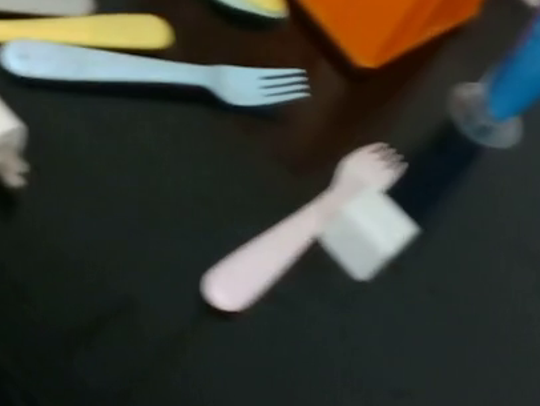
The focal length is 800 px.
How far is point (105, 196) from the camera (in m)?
0.38
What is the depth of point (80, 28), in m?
0.43
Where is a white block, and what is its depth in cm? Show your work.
Pixel: (370, 229)
Opposite edges: (339, 262), (396, 205)
Apparent size = sqrt((396 - 339)**2 + (262 - 205)**2) = 81 px
Real size ~ 4.1 cm
Depth = focal length * real size / apparent size = 800 * 4.1 / 81 = 40.5 cm
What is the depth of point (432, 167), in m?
0.48
